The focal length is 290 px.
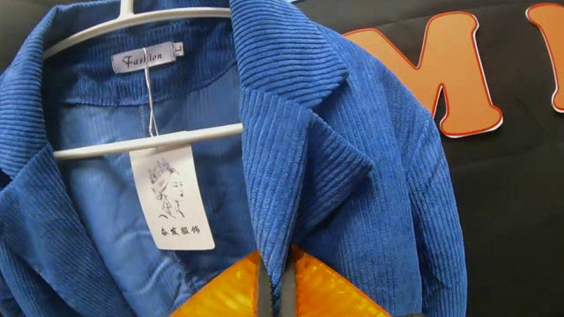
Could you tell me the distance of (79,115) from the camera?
167 mm

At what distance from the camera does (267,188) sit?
124mm

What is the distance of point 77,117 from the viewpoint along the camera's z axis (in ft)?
0.55

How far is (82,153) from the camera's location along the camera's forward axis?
0.16 m

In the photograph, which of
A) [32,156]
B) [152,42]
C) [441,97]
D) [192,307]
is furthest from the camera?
[441,97]

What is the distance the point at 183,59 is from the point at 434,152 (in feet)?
0.64

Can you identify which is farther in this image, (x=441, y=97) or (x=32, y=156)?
(x=441, y=97)

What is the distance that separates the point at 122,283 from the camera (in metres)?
0.17

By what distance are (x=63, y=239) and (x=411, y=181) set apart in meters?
0.24

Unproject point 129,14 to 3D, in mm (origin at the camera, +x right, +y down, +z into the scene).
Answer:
(-109, -114, 157)

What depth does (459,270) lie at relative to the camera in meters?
0.18

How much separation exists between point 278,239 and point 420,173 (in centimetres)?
12.1

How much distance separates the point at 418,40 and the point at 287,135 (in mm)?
622

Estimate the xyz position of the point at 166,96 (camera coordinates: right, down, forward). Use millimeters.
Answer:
(-80, -48, 181)

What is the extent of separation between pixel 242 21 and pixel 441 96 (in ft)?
1.93

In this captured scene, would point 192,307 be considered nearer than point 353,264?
Yes

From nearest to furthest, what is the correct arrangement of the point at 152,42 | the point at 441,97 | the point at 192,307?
the point at 192,307 < the point at 152,42 < the point at 441,97

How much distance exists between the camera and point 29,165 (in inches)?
4.93

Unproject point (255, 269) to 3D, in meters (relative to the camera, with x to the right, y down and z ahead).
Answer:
(-0.011, 0.055, 0.115)

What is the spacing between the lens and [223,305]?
8.4 cm

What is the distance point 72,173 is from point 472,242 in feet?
2.72

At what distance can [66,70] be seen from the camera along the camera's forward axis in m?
0.16

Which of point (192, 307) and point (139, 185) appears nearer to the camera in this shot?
point (192, 307)
